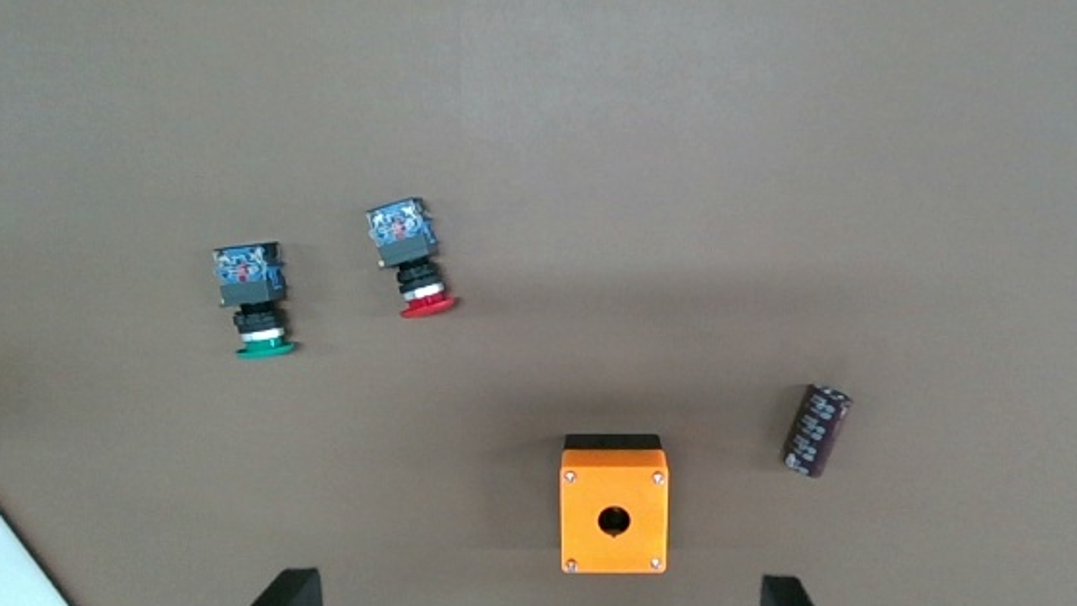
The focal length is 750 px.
**Question:** If I want to set a napkin beside the red button at [415, 261] on the side away from the small dark cylinder at [819, 427], which side of the red button at [415, 261] is that in the image, left or right?
**Answer:** left

**Question:** In a photo editor, should I drag the small dark cylinder at [819, 427] right or left to bring it horizontally closer to the red button at [415, 261]?
**Answer:** left

